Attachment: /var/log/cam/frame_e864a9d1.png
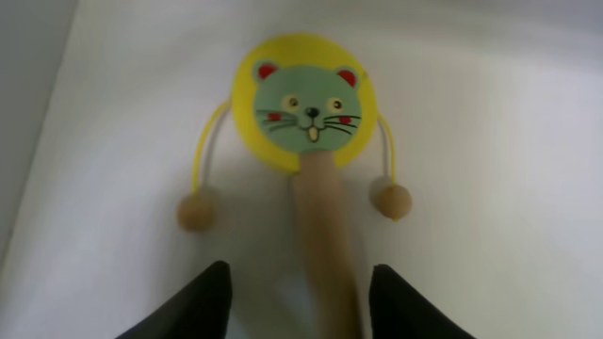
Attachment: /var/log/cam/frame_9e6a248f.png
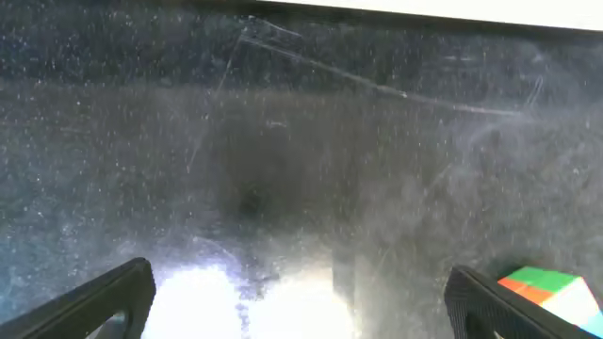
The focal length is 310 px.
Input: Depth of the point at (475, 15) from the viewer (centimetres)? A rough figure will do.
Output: 20
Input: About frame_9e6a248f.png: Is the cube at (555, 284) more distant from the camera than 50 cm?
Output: No
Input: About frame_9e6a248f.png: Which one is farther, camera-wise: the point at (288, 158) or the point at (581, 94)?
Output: point at (581, 94)
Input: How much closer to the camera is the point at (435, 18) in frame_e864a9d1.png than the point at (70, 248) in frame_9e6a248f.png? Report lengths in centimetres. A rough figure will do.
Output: 9
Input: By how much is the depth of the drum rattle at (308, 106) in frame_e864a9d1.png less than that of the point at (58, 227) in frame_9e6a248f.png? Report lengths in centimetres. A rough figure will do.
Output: 11
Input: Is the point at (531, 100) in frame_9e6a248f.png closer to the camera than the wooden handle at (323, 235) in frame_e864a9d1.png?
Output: No
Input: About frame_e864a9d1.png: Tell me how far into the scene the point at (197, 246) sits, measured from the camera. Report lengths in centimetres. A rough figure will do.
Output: 10
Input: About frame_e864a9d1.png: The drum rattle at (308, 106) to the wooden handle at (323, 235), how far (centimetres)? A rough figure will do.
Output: 5
